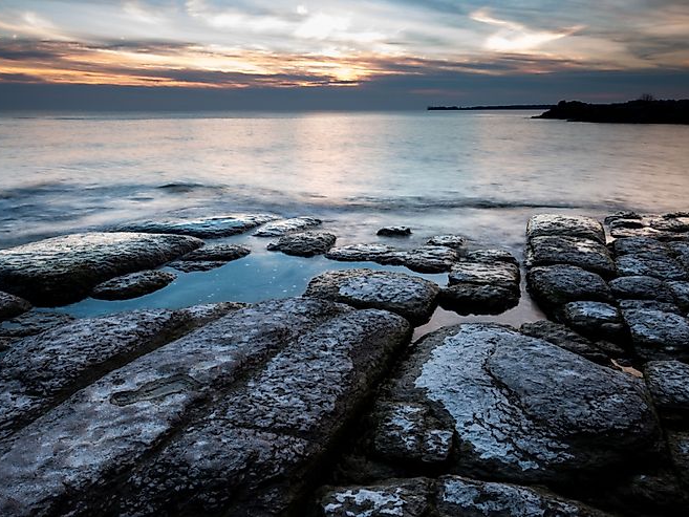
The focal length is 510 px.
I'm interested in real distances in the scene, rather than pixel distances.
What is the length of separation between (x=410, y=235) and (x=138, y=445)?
7.48m

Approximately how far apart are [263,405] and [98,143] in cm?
4168

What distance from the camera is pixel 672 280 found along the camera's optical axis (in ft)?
19.8

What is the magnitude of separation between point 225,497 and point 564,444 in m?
1.89

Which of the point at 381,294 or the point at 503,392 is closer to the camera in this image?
the point at 503,392

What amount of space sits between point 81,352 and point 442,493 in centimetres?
271

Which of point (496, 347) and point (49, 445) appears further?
point (496, 347)

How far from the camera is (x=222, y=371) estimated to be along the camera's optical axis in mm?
3419

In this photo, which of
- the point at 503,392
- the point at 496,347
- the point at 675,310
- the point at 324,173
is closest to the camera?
the point at 503,392

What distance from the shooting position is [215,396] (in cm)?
316

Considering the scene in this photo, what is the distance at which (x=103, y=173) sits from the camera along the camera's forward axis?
20143 millimetres

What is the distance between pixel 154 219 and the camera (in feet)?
35.9

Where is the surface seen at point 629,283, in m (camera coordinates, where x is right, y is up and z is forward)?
(3.13, -0.28, 5.83)

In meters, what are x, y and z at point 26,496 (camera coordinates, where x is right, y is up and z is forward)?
(-1.49, -1.12, 2.31)

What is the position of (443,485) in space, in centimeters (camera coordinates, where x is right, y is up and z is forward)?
(49, -114, 261)

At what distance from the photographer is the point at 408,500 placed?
249 centimetres

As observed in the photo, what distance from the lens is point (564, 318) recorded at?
206 inches

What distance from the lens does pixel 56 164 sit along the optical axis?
911 inches

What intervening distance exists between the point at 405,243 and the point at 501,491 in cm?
648

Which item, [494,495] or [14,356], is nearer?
[494,495]

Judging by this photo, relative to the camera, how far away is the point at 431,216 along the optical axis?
11.9 m

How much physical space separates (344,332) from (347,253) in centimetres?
368

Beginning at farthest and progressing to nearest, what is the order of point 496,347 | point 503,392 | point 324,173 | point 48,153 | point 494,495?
point 48,153 → point 324,173 → point 496,347 → point 503,392 → point 494,495
